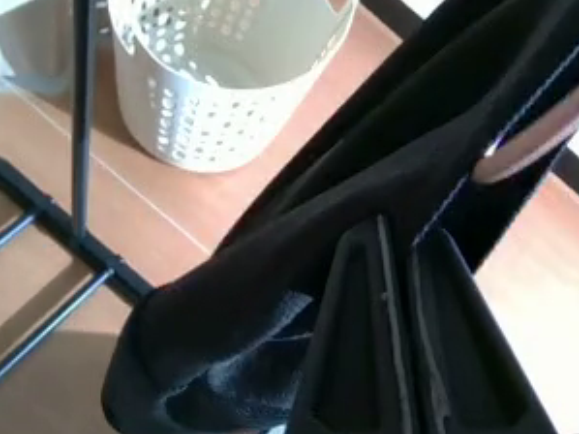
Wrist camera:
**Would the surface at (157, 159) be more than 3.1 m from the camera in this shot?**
no

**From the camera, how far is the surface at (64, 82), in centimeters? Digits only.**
131

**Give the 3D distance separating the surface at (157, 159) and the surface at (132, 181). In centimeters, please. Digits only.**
7

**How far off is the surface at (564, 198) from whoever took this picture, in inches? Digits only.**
63

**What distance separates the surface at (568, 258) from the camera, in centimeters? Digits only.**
152

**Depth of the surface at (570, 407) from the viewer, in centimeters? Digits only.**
132

